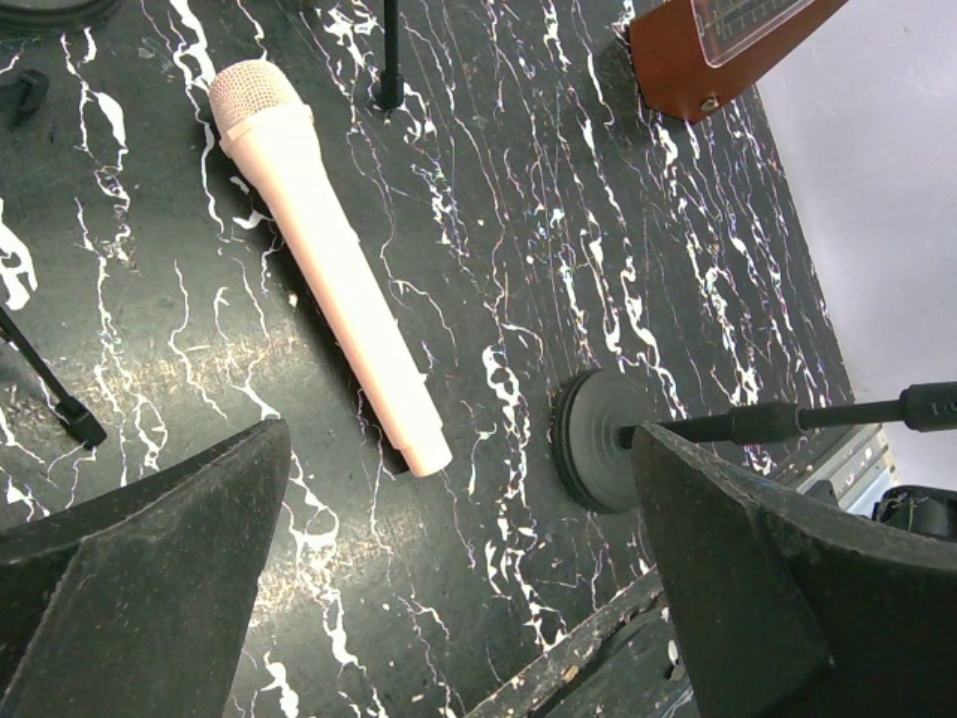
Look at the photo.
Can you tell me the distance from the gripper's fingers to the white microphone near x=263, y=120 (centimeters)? Distance is 21 centimeters.
